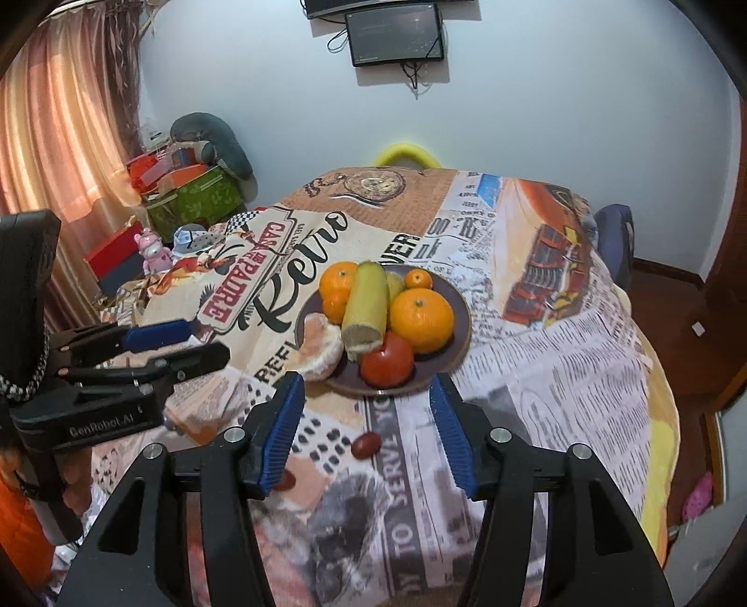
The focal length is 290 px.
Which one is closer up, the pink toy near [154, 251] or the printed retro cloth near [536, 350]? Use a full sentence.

Between the printed retro cloth near [536, 350] and the pink toy near [154, 251], the nearer to the camera turns out to be the printed retro cloth.

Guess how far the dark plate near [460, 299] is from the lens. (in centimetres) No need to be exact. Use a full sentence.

Along the camera's viewing axis, the dark plate near [460, 299] is 32 cm out.

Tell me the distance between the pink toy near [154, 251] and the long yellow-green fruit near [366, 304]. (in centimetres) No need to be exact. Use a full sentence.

The distance separating the pink toy near [154, 251] and the long yellow-green fruit near [366, 304] is roughly 93 cm.

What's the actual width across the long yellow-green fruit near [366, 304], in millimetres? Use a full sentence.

The true width of the long yellow-green fruit near [366, 304] is 36 mm.

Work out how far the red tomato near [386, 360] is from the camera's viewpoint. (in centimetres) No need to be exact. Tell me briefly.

The depth of the red tomato near [386, 360] is 24 cm.

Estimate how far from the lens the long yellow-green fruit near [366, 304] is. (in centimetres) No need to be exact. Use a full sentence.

In this image, the depth of the long yellow-green fruit near [366, 304] is roughly 24 cm.

